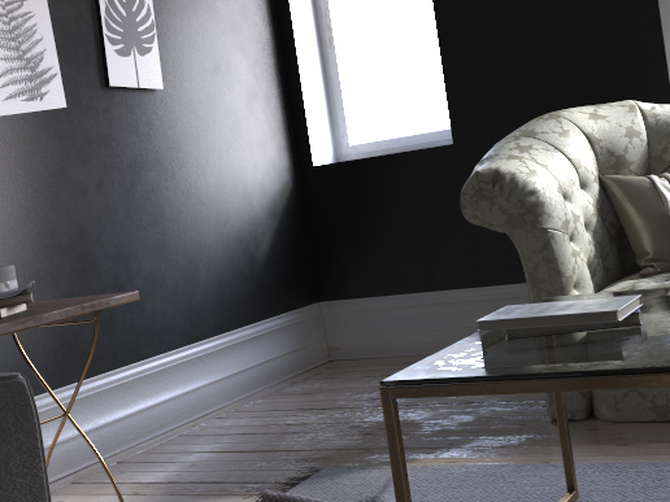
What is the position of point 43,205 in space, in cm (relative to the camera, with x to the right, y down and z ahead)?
(-115, -18, 450)

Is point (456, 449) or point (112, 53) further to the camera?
point (112, 53)

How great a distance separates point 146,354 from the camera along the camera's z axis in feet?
16.4

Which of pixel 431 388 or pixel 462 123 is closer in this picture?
pixel 431 388

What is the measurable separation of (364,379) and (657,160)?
1.78 metres

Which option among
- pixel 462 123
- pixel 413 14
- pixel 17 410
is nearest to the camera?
pixel 17 410

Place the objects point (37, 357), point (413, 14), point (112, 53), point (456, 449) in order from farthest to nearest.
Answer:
point (413, 14), point (112, 53), point (37, 357), point (456, 449)

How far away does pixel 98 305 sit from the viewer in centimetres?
348

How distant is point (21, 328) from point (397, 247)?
3264mm

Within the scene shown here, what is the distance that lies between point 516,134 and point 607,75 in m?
1.22

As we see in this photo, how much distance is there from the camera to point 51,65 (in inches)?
182

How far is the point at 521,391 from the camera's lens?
6.92ft

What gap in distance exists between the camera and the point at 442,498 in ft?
11.1

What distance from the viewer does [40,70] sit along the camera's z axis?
4.57m

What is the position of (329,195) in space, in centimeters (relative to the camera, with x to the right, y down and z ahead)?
(-3, -31, 635)

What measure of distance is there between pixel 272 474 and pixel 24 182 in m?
1.49

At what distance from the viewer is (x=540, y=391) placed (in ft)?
6.88

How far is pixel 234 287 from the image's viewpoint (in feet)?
18.7

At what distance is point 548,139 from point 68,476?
7.47 ft

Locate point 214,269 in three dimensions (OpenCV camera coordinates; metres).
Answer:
(-0.58, 0.09, 5.55)

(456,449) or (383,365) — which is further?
(383,365)

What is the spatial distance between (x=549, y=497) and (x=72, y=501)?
1.69 metres

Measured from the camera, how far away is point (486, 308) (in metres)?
6.00
